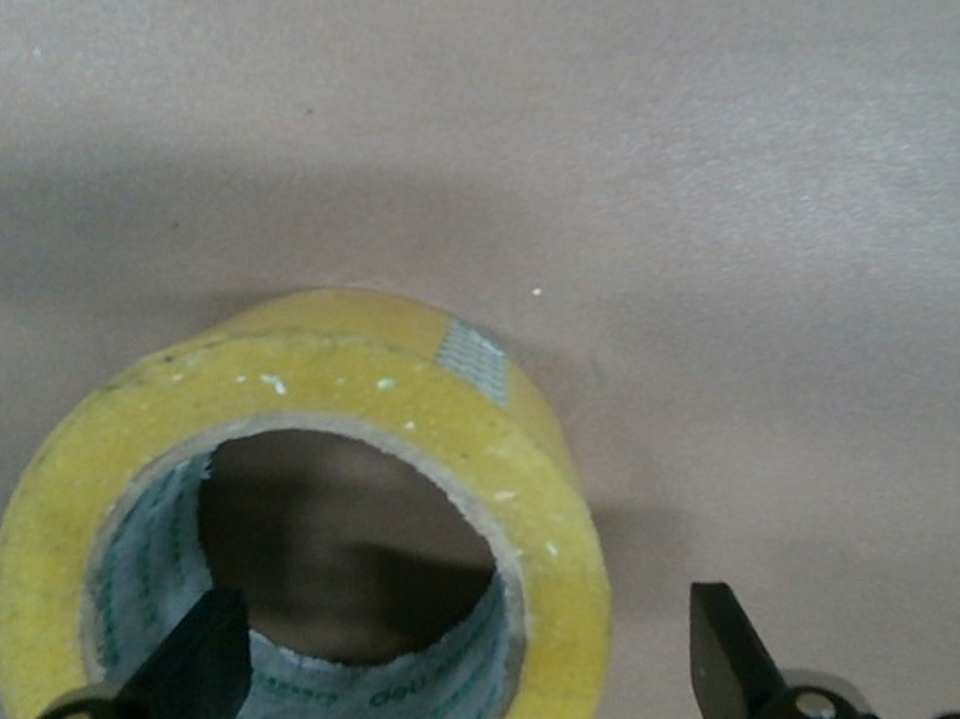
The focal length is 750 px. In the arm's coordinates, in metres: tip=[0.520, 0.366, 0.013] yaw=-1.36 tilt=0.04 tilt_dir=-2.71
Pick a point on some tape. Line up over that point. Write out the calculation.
Tape: at (98, 564)
Where the gripper would land: (472, 574)
Gap right in the picture: about -0.062 m
Gap up in the picture: about 0.026 m
Picture right, in the arm's axes = (cos(yaw), sin(yaw)) = (cos(-1.36), sin(-1.36)) = (0.209, -0.978)
Picture up, in the arm's axes = (-sin(yaw), cos(yaw)) = (0.978, 0.209)
Move = gap right * picture right + gap up * picture up = -0.062 * (0.209, -0.978) + 0.026 * (0.978, 0.209) = (0.012, 0.066) m
Target = tip + move = (0.520, 0.366) + (0.012, 0.066) = (0.532, 0.432) m
Distance to move = sqrt(0.012^2 + 0.066^2) = 0.067 m
Lined up already (within 0.02 m)? 0.067 >= 0.02, so no
